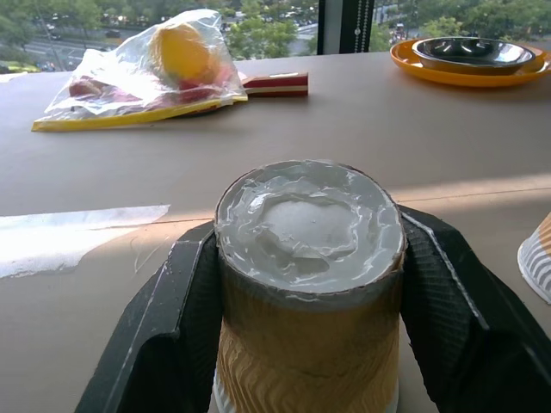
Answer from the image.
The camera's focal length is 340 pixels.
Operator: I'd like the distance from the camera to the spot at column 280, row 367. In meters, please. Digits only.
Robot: 0.084
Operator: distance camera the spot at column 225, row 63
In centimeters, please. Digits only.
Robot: 41.5
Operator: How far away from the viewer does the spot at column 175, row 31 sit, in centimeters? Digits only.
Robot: 39.5
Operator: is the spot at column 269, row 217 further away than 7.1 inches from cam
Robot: nope
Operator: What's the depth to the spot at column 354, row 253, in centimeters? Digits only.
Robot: 8.0
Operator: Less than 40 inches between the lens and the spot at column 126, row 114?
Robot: yep
